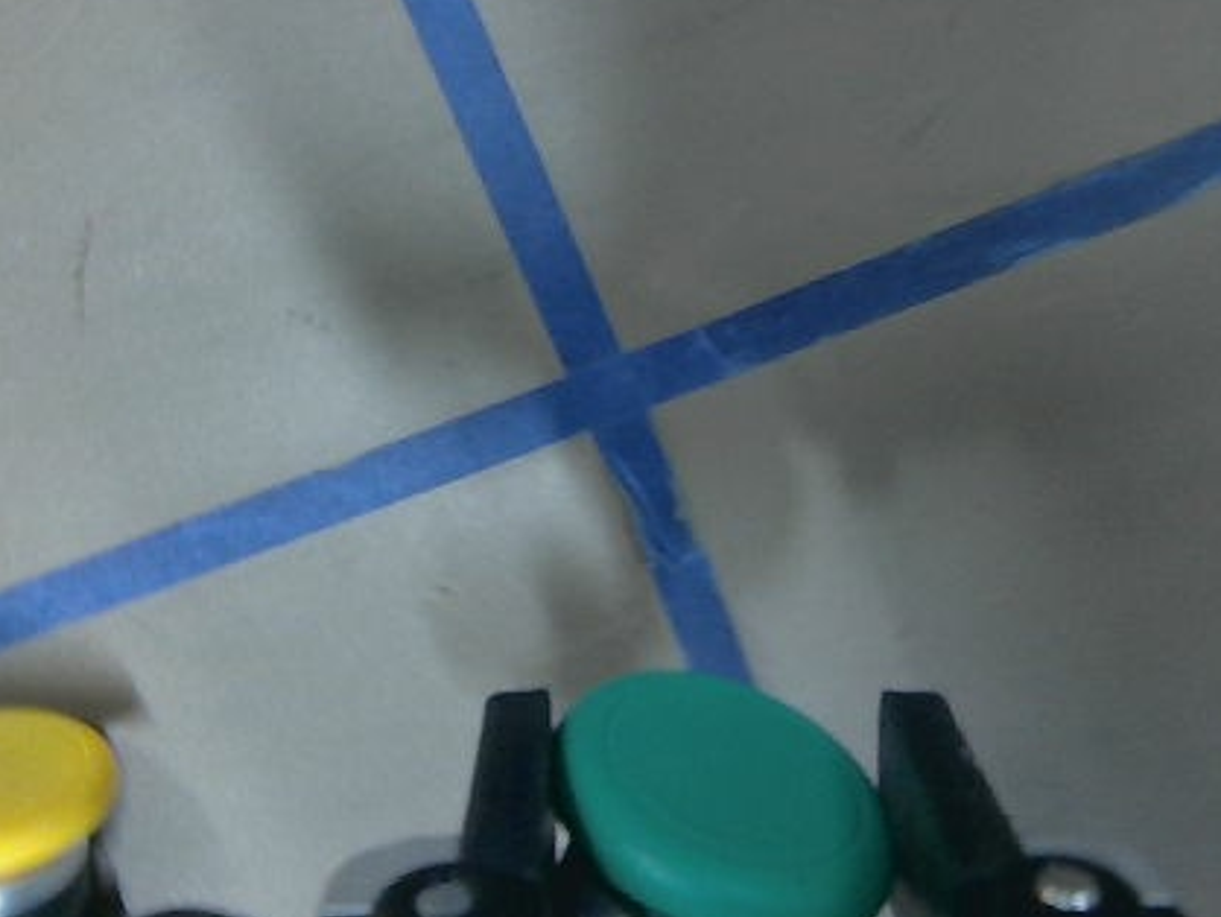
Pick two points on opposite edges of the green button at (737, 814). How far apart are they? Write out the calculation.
Real span ≈ 3.4 cm
Edges: (563, 764), (886, 857)
Span in the image = sqrt((886 - 563)^2 + (857 - 764)^2) = 336 px
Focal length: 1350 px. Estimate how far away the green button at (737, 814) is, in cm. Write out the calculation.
Depth = focal length * real span / span in the image = 1350 * 3.4 / 336 = 13.7 cm
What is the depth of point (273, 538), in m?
0.231
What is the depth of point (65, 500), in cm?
23.1
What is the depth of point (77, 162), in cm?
22.2
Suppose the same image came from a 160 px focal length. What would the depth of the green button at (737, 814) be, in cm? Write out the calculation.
Depth = focal length * real span / span in the image = 160 * 3.4 / 336 = 1.6 cm
